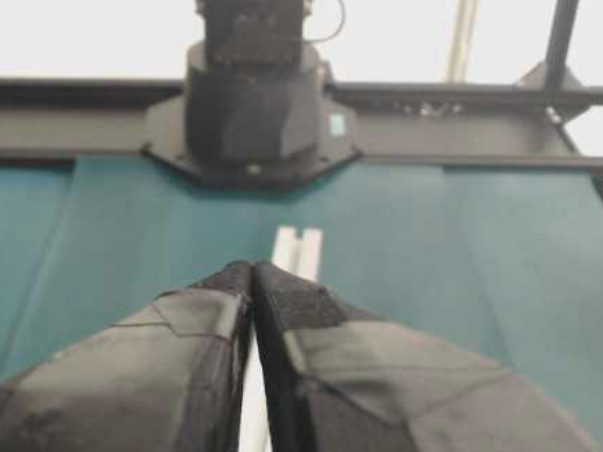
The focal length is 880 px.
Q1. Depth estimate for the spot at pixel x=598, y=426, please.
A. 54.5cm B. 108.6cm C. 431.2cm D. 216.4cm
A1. A

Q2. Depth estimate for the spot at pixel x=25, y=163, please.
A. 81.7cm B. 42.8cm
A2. A

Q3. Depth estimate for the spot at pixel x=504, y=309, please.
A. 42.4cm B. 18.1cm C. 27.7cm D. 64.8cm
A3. D

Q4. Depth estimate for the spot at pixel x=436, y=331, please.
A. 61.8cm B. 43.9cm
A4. A

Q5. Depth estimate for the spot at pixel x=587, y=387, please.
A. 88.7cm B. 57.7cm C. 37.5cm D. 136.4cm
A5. B

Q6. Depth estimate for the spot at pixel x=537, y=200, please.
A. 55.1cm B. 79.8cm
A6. B

